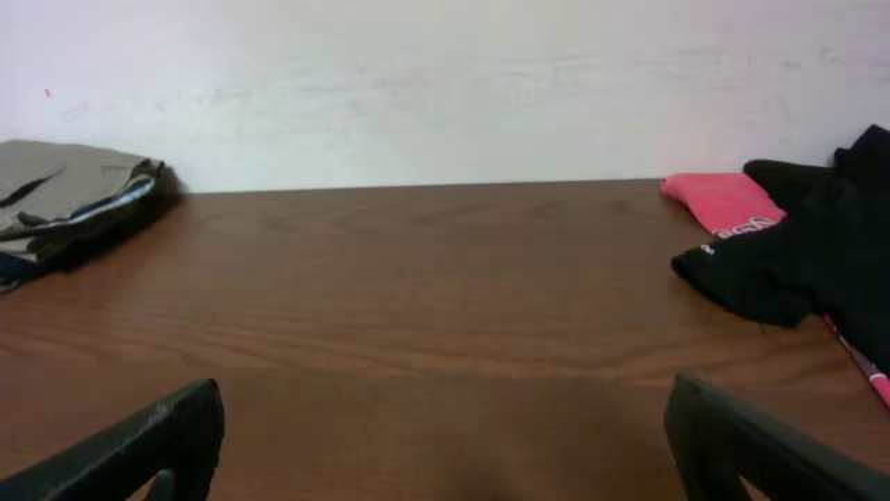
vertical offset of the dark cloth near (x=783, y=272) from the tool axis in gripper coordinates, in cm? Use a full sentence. The up/down offset of the dark cloth near (x=783, y=272) from the tool axis, in the end effector's frame, is 9.1 centimetres down.
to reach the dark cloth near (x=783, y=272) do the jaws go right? yep
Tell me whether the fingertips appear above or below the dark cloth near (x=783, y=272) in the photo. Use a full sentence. The fingertips appear below the dark cloth near (x=783, y=272) in the photo.
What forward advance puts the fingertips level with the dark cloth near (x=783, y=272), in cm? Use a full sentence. The forward distance from the fingertips along the approach axis to the dark cloth near (x=783, y=272) is 24.2 centimetres.
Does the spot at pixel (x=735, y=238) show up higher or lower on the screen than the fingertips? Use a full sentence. The spot at pixel (x=735, y=238) is higher in the frame.
